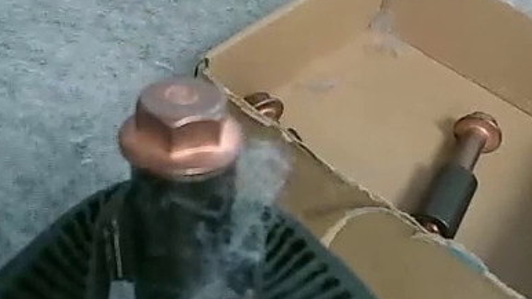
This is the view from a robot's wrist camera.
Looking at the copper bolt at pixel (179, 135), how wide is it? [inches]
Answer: 0.7 inches.
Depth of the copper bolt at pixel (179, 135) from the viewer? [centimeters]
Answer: 9.3 centimeters.
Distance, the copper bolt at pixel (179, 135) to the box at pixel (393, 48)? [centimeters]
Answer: 27.2 centimeters.
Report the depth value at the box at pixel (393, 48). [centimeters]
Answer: 34.4 centimeters.
